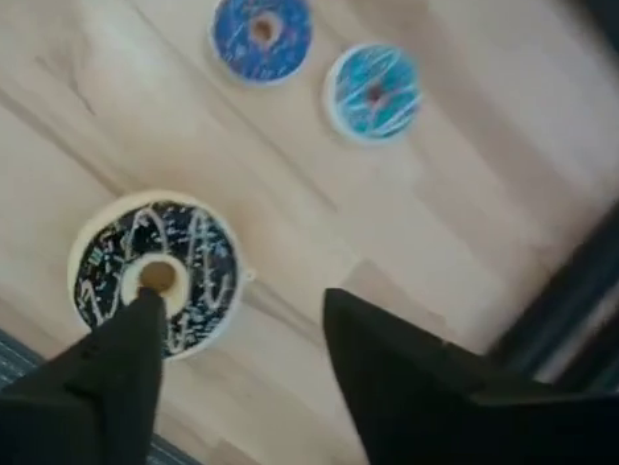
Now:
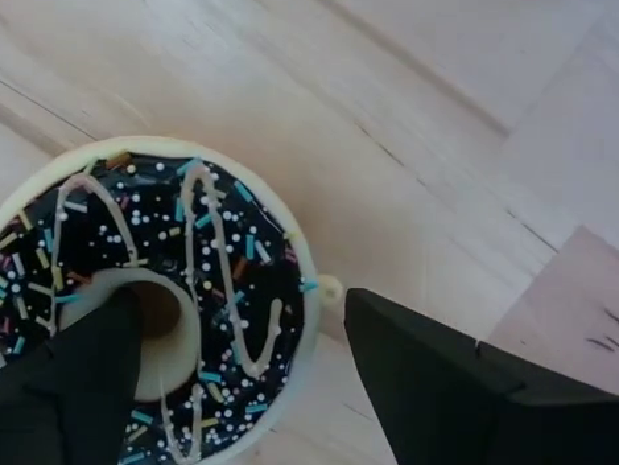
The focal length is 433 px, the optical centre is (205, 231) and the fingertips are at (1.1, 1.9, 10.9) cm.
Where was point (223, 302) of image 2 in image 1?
[203, 274]
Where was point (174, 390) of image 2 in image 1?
[175, 315]
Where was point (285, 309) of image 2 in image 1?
[229, 279]
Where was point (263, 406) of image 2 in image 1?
[215, 323]
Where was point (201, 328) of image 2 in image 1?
[190, 285]
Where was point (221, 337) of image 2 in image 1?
[199, 290]
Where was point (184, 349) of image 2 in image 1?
[179, 295]
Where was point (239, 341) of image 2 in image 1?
[208, 292]
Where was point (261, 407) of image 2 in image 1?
[215, 324]
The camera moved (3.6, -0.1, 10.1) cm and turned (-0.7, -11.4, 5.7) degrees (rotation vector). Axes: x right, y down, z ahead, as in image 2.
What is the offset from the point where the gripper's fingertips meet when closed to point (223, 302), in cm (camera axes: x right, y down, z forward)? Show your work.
Same point in image 1: (203, 274)
Lens distortion: small
Corrected for the turn = (203, 274) rotated by (0.7, 11.4, -5.7) degrees = (294, 265)
Disparity in x = 294 − 223 = 71 px
Pixels from centre = 294 − 205 = 89 px
Depth = (focal length × move right − pixels from centre × move ahead) ÷ disparity = (433 × 3.6 − 89 × 10.1) ÷ 71 = (1558.8 − 898.9) ÷ 71 = 659.9 ÷ 71 = 9.3 cm
Right of the camera = (x − centre x) × depth ÷ focal length = (223 − 205) × 9.3 ÷ 433 = 0.4 cm
Down from the camera = (y − centre y) × depth ÷ focal length = (302 − 231) × 9.3 ÷ 433 = 1.5 cm
From the fingertips = (right, down, depth) − fingertips = (0.4, 1.5, 9.3) − (1.1, 1.9, 10.9) = (-0.7, -0.4, -1.6) cm
Between the fingers? yes
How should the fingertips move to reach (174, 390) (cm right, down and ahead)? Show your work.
Same point in image 1: (175, 315)
Lens distortion: small
Corrected for the turn = (175, 315) rotated by (0.7, 11.4, -5.7) degrees = (270, 308)
Disparity in x = 270 − 174 = 96 px
Pixels from centre = 270 − 205 = 65 px
Depth = (focal length × move right − pixels from centre × move ahead) ÷ disparity = (433 × 3.6 − 65 × 10.1) ÷ 96 = (1558.8 − 656.5) ÷ 96 = 902.3 ÷ 96 = 9.4 cm
Right of the camera = (x − centre x) × depth ÷ focal length = (174 − 205) × 9.4 ÷ 433 = -0.7 cm
Down from the camera = (y − centre y) × depth ÷ focal length = (390 − 231) × 9.4 ÷ 433 = 3.5 cm
From the fingertips = (right, down, depth) − fingertips = (-0.7, 3.5, 9.4) − (1.1, 1.9, 10.9) = (-1.8, 1.6, -1.5) cm
Between the fingers? yes
